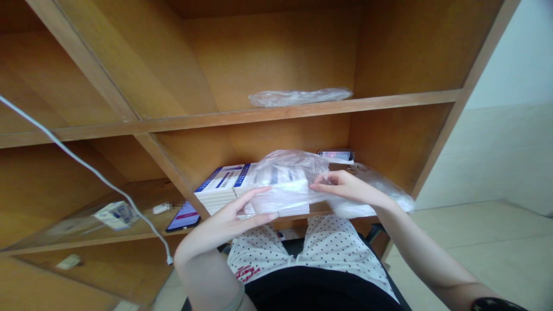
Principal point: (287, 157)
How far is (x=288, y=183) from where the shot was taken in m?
0.287

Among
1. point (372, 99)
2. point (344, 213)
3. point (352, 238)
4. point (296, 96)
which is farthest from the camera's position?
point (352, 238)

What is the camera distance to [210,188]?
1.003 ft

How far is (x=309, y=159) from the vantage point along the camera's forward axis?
288mm

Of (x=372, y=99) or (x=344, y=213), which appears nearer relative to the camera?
(x=372, y=99)

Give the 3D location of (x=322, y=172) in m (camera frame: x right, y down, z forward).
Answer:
(0.067, 0.038, 0.273)

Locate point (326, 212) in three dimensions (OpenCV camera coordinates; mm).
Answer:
(102, 199, 381)

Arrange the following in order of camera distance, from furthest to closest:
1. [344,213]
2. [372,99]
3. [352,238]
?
[352,238] > [344,213] > [372,99]

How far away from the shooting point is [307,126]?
0.591m

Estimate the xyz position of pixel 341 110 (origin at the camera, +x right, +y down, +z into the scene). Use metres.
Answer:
(0.087, -0.101, 0.228)

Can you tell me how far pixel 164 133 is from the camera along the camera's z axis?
259 mm

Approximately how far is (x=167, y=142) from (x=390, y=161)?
0.561 m

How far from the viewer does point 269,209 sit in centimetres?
22.8

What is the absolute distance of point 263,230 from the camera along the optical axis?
0.512 metres

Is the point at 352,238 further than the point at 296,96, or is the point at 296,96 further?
the point at 352,238

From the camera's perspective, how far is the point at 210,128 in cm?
43.3

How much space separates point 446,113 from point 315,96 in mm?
245

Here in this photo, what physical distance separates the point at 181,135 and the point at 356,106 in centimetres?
34.9

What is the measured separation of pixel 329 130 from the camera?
611 mm

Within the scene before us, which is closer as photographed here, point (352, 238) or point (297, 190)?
point (297, 190)

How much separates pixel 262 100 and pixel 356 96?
41.6 centimetres

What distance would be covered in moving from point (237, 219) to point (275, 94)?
0.320m

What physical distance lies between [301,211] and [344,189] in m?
0.174
